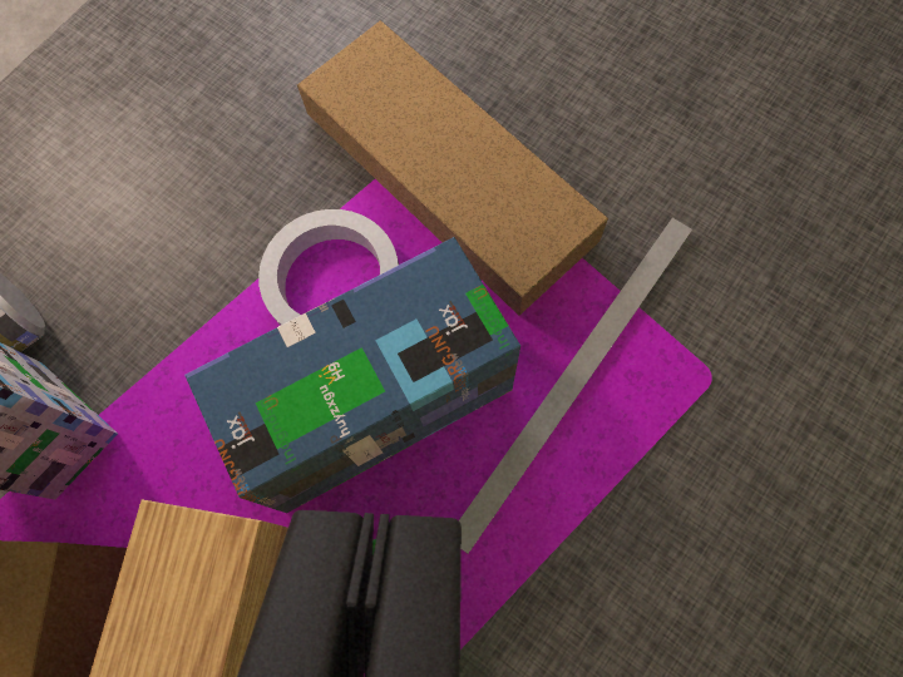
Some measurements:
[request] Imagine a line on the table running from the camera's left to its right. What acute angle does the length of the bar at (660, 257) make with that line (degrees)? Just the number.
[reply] 54
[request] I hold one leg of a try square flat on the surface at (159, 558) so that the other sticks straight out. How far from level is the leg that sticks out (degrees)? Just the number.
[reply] 90
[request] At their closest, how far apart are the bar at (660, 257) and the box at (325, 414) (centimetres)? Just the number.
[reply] 2.3
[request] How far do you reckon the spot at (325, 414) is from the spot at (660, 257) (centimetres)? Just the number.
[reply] 28.4
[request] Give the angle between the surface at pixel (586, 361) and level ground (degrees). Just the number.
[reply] 0
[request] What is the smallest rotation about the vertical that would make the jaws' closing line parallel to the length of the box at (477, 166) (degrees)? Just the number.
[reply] 44
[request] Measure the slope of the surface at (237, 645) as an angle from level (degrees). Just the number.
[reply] 89
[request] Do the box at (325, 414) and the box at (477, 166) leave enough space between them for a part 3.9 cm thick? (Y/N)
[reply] N
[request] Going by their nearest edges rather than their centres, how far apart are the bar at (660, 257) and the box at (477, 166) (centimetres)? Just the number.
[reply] 3.5
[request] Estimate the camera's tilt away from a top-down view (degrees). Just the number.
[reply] 18
